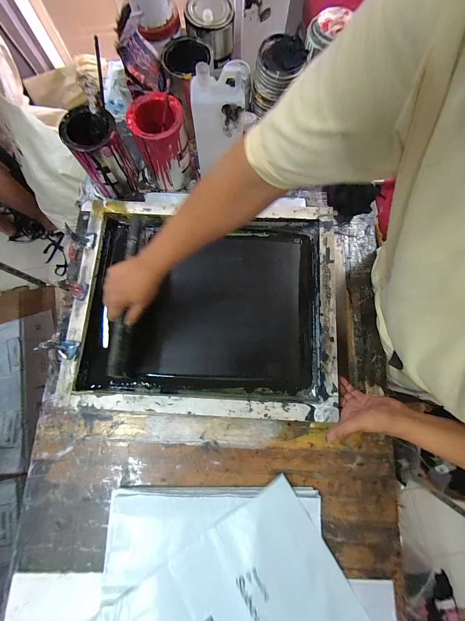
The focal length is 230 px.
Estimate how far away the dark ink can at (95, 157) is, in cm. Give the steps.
Opposite edges: (71, 109), (136, 195)
Real size ≈ 24.1 cm
Size in the image = √((136 - 71)² + (195 - 109)²) = 108 px
Depth = focal length × real size / size in the image = 230 × 24.1 / 108 = 51.3 cm
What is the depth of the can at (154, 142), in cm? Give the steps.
Opposite edges: (150, 92), (167, 192)
Real size ≈ 22.3 cm
Size in the image = √((167 - 150)² + (192 - 92)²) = 101 px
Depth = focal length × real size / size in the image = 230 × 22.3 / 101 = 50.8 cm
